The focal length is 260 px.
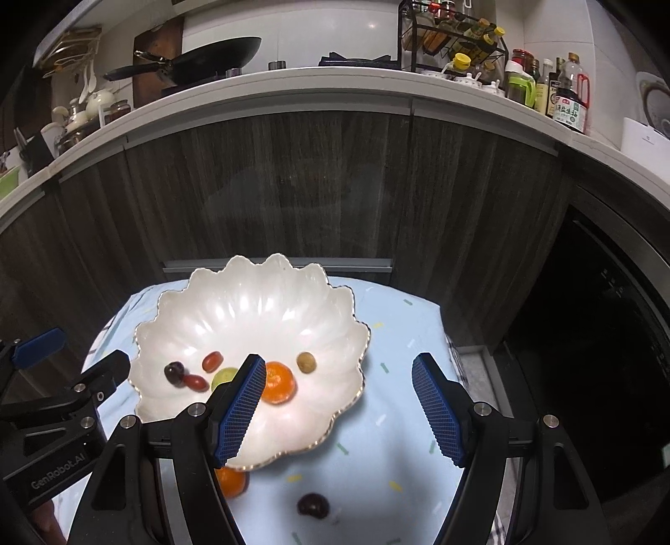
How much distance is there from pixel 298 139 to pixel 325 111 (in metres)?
0.069

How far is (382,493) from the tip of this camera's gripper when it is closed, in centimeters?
17.7

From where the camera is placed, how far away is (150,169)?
40.0 centimetres

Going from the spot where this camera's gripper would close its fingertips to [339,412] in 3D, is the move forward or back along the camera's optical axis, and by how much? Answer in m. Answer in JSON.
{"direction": "forward", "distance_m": 0.083}

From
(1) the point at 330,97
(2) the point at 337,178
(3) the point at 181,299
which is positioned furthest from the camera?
(2) the point at 337,178

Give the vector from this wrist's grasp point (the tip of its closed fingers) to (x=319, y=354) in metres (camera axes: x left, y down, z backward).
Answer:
(0.024, 0.045, -0.184)

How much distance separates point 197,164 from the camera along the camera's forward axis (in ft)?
1.340

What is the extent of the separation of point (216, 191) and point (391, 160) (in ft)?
1.130

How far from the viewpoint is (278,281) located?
35.9 cm

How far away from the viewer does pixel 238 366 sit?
30.0 cm

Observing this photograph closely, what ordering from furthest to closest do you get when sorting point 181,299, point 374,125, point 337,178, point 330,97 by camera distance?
point 337,178 → point 374,125 → point 330,97 → point 181,299

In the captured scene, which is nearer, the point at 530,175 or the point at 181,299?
the point at 181,299

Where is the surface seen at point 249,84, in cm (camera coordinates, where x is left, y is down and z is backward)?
(14.3, -32.9, -30.1)

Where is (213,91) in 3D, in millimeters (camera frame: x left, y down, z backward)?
(208, -330, -300)

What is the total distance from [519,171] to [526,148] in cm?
5.5

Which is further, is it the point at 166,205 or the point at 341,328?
the point at 166,205

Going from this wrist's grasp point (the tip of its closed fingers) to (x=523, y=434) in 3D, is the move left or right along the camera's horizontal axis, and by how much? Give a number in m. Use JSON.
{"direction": "right", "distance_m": 0.061}

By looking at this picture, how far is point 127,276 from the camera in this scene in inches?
23.20

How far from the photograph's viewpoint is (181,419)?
0.213ft

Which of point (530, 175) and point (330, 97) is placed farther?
point (530, 175)

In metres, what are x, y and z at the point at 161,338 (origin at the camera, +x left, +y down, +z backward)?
(0.234, 0.064, -0.279)

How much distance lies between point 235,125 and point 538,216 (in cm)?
67.8

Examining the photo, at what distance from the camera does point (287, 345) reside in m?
0.329

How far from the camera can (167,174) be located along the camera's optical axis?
0.413 meters

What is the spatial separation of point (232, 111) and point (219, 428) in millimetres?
477

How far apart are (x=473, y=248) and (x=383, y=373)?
0.401m

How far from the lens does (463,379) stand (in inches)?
11.42
